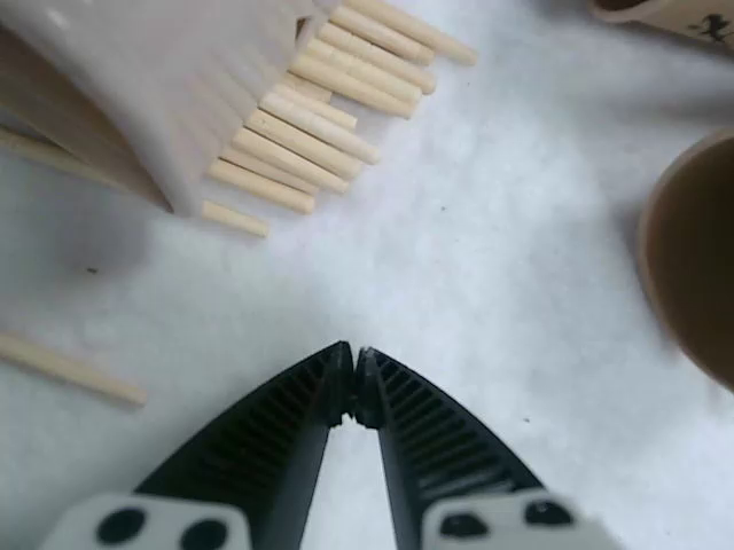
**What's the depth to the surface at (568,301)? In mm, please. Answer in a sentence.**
The surface at (568,301) is at a depth of 176 mm.

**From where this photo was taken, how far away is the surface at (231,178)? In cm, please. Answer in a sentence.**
The estimated depth of the surface at (231,178) from the camera is 14.9 cm.

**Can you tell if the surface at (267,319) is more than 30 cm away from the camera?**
no

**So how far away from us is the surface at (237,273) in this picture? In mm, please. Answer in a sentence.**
The surface at (237,273) has a depth from the camera of 152 mm.

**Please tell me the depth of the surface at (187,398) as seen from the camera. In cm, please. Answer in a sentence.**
The surface at (187,398) is at a depth of 14.6 cm.

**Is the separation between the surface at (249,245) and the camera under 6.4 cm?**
no

